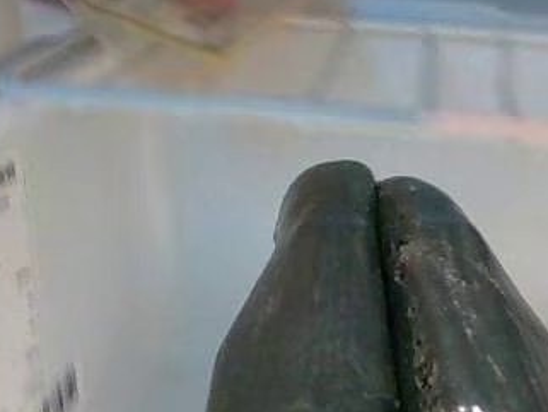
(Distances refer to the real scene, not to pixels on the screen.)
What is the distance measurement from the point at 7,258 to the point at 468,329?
0.592 ft

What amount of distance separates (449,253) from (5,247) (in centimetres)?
17.2

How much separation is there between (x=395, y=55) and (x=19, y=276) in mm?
149

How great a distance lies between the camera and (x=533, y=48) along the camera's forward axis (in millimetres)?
246

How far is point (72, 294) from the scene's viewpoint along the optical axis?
25.7cm

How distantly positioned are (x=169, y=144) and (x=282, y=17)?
0.09 metres

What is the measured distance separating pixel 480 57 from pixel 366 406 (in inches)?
8.41

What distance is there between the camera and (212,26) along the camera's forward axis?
21.9 centimetres

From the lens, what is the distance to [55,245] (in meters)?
0.24

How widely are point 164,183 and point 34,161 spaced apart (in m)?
0.10

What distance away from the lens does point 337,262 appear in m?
0.07

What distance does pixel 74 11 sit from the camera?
0.654 ft

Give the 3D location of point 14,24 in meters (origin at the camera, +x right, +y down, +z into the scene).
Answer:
(-0.074, -0.052, 0.197)

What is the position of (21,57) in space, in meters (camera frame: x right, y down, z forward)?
(-0.073, -0.043, 0.200)

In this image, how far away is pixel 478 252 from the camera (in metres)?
0.07

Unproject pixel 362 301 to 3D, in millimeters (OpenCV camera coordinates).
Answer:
(8, 9, 66)

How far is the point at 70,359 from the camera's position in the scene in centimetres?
26.3

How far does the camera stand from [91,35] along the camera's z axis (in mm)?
212
